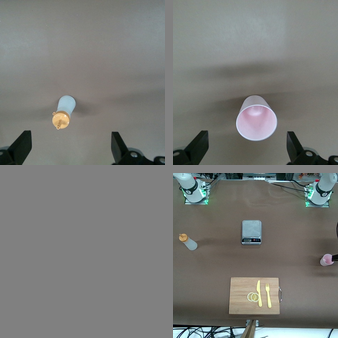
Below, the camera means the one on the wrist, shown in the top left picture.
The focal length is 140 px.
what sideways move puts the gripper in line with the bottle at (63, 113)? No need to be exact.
Left 4 centimeters
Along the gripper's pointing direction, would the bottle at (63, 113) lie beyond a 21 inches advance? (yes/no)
No
